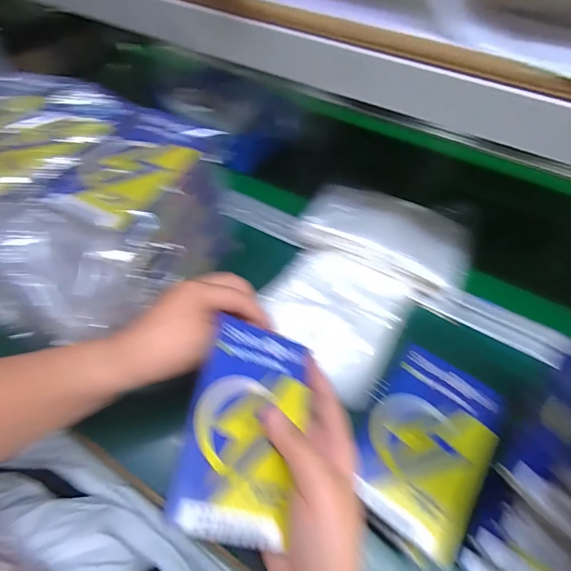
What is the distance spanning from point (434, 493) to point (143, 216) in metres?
0.293

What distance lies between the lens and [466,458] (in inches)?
10.08

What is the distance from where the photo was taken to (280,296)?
1.225 ft

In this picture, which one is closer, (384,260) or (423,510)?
(423,510)

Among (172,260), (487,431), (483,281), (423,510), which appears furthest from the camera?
(483,281)

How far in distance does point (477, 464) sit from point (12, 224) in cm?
38.8

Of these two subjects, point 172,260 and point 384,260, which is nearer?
point 172,260

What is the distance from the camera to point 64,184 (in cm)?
27.0

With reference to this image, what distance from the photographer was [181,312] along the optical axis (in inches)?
10.19

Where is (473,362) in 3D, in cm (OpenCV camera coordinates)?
(19.5, 8.0, 36.5)

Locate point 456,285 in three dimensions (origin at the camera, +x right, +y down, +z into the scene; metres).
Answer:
(0.195, 0.000, 0.402)

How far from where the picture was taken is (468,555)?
0.257 meters

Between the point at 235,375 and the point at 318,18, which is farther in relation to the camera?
the point at 318,18

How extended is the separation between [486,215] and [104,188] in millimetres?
426

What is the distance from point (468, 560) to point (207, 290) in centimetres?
27.7

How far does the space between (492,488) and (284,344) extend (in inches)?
6.93

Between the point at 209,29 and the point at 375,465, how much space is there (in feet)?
1.354

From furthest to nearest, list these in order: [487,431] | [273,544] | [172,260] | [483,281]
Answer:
[483,281] > [172,260] > [487,431] > [273,544]

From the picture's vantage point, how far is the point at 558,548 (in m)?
0.225

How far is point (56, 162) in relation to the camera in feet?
0.896

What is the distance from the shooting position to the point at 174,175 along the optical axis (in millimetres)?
282

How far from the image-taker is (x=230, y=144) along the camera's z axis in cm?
47.6

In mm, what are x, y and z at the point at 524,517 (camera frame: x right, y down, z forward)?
(159, 154, 234)
